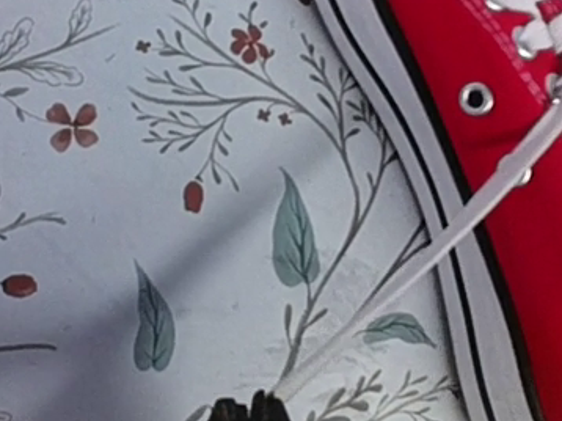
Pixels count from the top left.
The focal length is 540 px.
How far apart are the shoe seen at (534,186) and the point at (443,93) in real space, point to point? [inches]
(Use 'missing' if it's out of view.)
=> Estimated: 1.3 inches.
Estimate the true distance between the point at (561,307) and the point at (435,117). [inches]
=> Best guess: 2.3 inches.
